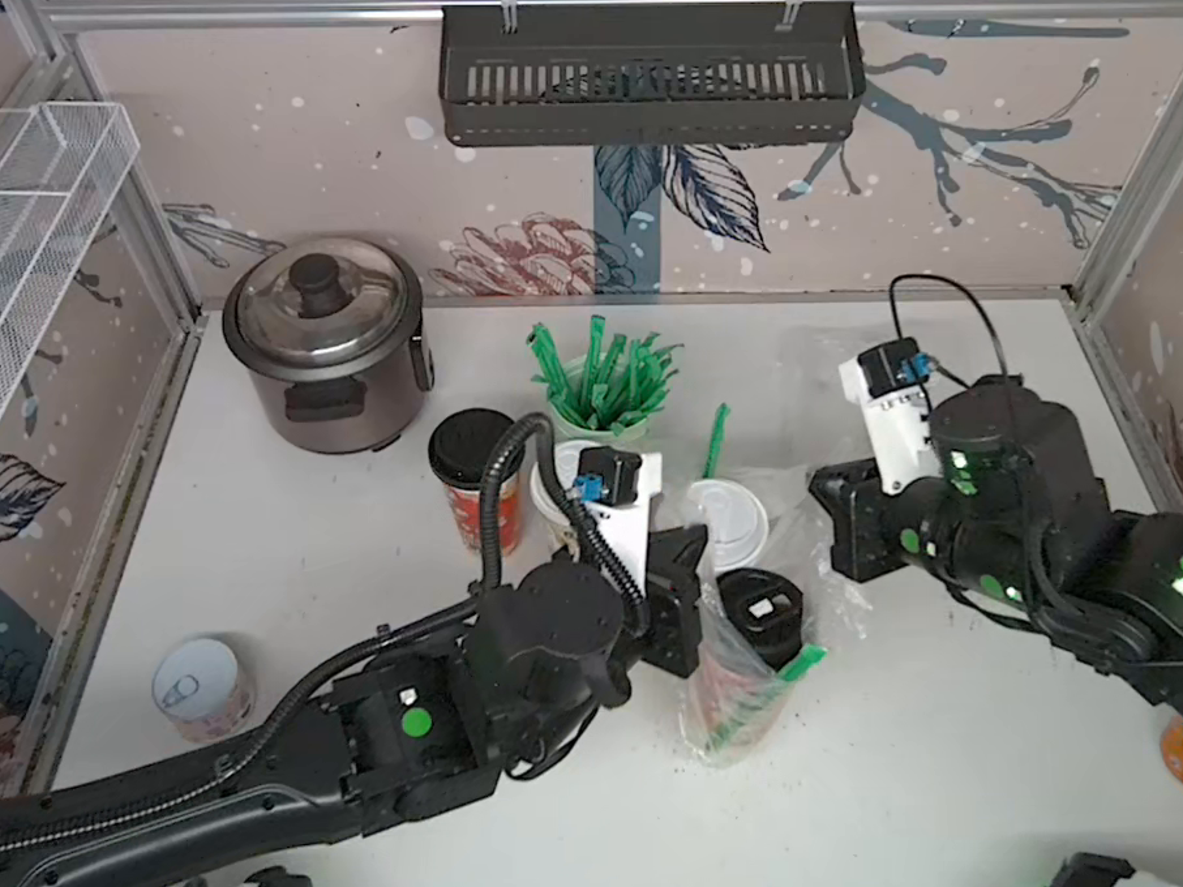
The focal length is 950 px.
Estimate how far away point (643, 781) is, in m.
0.853
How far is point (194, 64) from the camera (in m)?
1.024
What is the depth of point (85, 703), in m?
0.908
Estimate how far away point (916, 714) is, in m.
0.884
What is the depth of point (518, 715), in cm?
51.3
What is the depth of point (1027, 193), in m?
1.162
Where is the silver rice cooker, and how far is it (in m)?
(331, 348), 0.939 m
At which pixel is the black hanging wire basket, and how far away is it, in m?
(668, 73), 1.081 m
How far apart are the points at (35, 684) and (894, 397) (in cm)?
88.7
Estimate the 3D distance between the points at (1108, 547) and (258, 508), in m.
0.856
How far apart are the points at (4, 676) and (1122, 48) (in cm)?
129.9
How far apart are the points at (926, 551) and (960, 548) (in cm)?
2.4
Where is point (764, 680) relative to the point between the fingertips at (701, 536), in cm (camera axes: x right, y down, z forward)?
4.4, 9.9, -0.7
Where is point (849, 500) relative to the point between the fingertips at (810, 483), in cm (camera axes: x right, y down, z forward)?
-0.2, -0.2, -11.1
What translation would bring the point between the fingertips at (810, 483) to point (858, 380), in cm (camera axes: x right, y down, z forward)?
1.0, -7.6, -8.9
